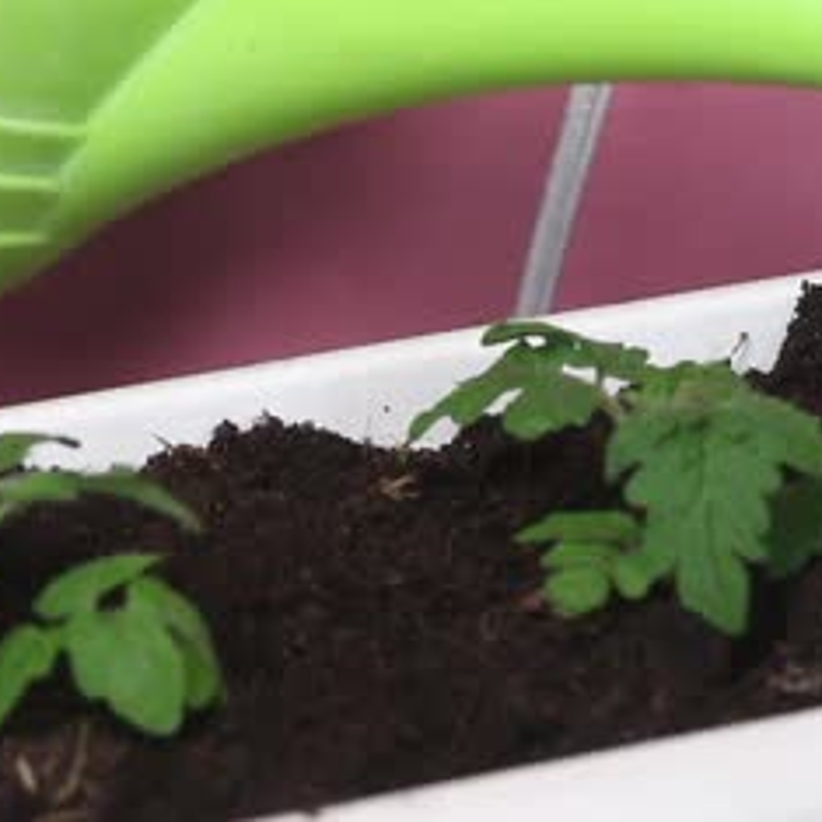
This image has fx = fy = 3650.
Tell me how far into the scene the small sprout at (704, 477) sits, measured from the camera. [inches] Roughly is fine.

29 inches.

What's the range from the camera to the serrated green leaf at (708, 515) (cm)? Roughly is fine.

The serrated green leaf at (708, 515) sits about 73 centimeters away.

